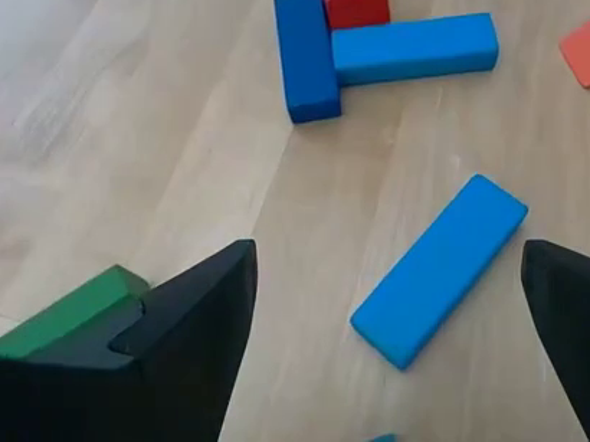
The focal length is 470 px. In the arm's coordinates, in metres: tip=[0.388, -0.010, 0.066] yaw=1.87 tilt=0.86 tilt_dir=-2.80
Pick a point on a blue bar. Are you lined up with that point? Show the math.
Blue bar: pixel (438, 269)
Spot straight below the gripper: (380, 326)
Gap right in the image ≈ 0.022 m
Gap up in the image ≈ 0.019 m
Image right, in the arm's axes = (cos(yaw), sin(yaw)) = (cos(1.87), sin(1.87)) = (-0.295, 0.956)
Image up, in the arm's axes = (-sin(yaw), cos(yaw)) = (-0.956, -0.295)
Move = gap right × image right + gap up × image up = 0.022 × (-0.295, 0.956) + 0.019 × (-0.956, -0.295) = (-0.025, 0.015) m
Goal = tip + move = (0.388, -0.010) + (-0.025, 0.015) = (0.363, 0.005) m
Distance to move = √((-0.025)² + 0.015²) = 0.029 m
Lined up (within 0.02 m)? 0.029 ≥ 0.02, so no
